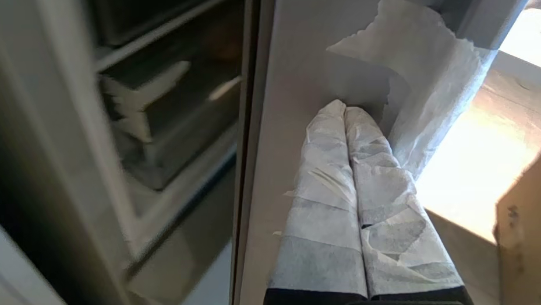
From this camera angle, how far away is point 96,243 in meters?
0.370

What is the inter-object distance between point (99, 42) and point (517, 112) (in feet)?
6.817

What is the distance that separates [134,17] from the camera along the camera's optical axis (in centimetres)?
31.8

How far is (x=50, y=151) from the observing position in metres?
0.286

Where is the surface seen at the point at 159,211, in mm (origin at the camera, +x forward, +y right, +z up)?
(435, -119, -64)

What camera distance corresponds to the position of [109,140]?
33.6 cm

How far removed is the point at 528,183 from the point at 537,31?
691 millimetres

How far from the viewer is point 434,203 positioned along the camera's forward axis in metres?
1.460

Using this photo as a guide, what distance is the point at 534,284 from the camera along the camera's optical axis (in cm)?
104.9

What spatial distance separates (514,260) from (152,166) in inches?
50.48

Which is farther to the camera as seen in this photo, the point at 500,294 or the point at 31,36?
the point at 500,294

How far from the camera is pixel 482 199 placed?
148.8 centimetres

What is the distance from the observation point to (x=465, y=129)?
172.5 centimetres

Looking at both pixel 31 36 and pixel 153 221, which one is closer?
pixel 31 36

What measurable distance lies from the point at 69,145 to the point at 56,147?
0.010 metres

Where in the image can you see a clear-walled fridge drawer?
(172, 122)

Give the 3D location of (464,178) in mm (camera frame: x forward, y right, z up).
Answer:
(1551, 824, -112)

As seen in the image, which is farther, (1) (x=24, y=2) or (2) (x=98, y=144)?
(2) (x=98, y=144)
